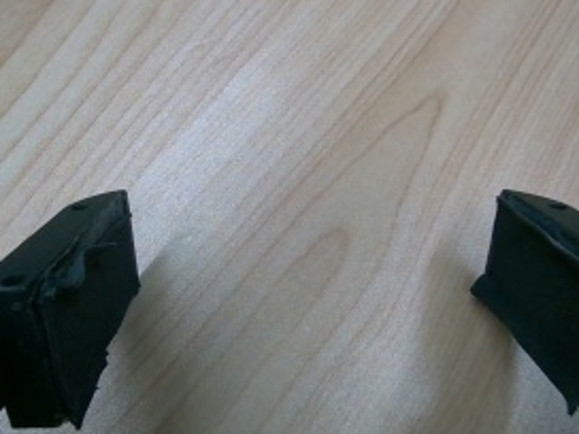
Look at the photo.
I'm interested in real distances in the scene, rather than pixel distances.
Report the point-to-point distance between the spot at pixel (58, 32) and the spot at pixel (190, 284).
Approximately 0.087 meters.
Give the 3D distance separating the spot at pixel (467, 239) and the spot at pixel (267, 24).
Approximately 0.082 meters.
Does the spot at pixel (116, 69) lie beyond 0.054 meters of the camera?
Yes.
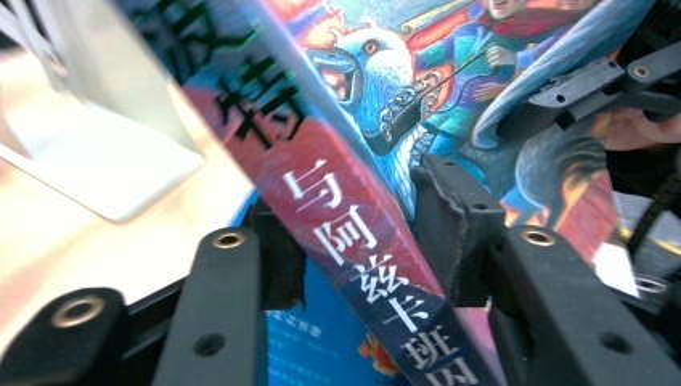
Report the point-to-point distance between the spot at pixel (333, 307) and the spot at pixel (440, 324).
Approximately 0.105 meters.
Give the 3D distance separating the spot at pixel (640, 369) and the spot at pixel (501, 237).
Approximately 0.035 meters.
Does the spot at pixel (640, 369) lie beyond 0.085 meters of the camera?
No.
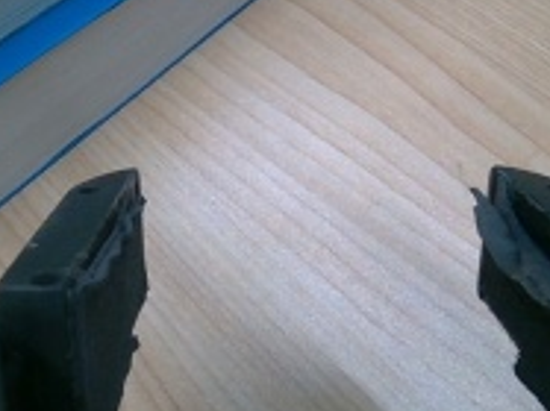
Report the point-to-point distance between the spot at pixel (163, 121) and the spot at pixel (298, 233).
Approximately 0.044 meters.
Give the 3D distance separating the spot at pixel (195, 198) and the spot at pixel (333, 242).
Approximately 0.033 meters.
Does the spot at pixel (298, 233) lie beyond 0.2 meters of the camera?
No.
